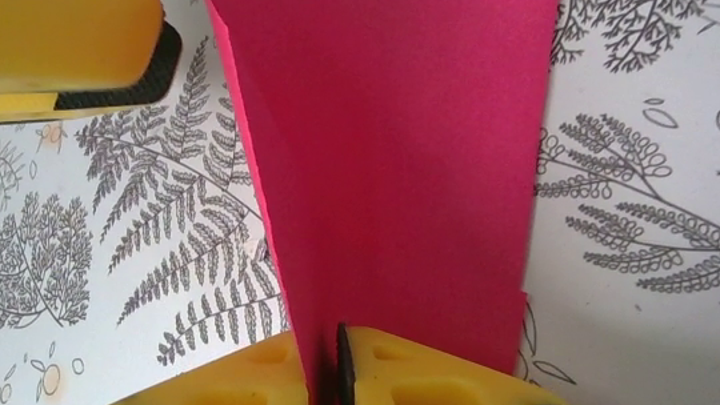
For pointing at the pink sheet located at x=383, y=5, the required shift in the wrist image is up.
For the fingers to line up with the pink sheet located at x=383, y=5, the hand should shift 0.014 m to the right.
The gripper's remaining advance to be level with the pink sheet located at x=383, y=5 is 0.060 m.
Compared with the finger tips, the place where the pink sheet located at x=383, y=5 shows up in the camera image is higher.
